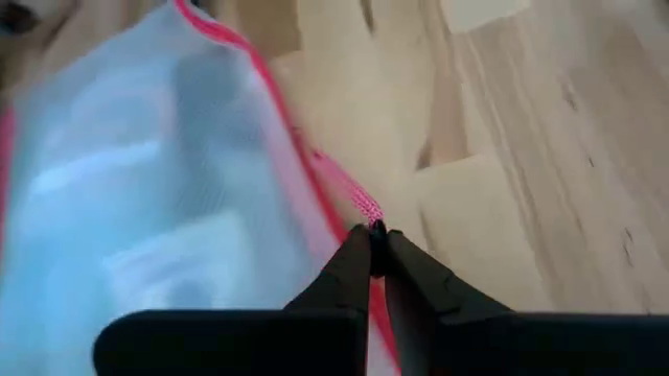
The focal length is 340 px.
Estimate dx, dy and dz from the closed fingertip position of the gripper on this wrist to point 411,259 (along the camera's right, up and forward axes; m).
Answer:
(0.008, 0.002, -0.028)

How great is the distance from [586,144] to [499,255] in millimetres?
64

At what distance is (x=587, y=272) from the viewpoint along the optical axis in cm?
13.6

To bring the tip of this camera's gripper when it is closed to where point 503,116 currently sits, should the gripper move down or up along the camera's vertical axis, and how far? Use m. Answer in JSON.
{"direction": "up", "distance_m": 0.056}

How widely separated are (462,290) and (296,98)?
164 millimetres

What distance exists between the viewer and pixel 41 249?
0.218 metres

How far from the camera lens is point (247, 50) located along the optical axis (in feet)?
0.729

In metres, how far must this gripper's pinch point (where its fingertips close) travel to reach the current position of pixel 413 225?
0.059

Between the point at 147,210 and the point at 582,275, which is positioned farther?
the point at 147,210

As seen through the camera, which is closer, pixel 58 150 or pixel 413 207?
pixel 413 207

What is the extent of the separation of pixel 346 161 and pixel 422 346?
0.130 meters

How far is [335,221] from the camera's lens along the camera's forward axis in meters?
0.172

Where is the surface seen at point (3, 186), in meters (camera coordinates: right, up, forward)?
(-0.242, 0.003, 0.243)

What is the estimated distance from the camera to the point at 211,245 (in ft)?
0.610

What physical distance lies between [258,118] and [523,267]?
0.159 metres

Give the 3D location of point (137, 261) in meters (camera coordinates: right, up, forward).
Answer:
(-0.117, -0.041, 0.196)

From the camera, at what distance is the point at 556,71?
0.537ft

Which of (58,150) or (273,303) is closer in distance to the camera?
(273,303)

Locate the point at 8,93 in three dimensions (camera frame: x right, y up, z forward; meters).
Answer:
(-0.276, 0.082, 0.281)

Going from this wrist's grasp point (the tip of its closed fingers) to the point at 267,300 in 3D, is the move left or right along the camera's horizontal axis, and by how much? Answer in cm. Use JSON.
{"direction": "left", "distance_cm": 4.5}

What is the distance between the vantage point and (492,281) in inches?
5.72

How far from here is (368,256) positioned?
8.5cm

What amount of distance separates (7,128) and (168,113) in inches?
6.03

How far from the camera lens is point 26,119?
26.0 cm

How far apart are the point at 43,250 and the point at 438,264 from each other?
0.841ft
